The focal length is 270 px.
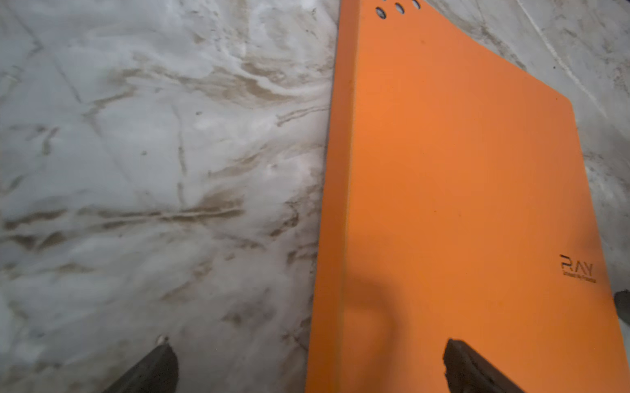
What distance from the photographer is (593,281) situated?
19.9cm

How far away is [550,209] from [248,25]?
22.8cm

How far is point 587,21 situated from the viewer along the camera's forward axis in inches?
14.02

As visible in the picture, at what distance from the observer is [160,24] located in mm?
129

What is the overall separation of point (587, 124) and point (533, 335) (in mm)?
239

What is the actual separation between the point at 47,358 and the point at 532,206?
25.6cm

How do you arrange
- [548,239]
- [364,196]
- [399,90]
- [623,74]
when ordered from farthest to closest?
[623,74], [548,239], [399,90], [364,196]

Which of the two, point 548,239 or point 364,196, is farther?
point 548,239

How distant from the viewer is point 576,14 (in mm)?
346

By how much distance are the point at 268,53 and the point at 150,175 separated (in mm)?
84

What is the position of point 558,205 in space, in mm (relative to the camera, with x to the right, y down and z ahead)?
(178, 7, 202)

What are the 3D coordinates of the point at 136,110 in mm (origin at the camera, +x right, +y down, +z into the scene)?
(-75, -33, 114)

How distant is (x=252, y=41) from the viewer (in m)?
0.144

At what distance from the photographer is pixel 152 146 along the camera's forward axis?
0.112m

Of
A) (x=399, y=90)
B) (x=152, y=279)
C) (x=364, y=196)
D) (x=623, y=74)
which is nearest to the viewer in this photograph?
(x=152, y=279)

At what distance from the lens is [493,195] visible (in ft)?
0.557

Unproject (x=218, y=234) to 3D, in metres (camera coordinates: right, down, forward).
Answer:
(-0.040, 0.015, 0.110)

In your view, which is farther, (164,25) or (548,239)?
(548,239)

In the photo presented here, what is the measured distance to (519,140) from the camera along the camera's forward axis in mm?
200

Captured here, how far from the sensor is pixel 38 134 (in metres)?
0.098

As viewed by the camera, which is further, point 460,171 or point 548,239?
point 548,239

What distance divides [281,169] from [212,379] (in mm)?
84

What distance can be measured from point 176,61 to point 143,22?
22mm
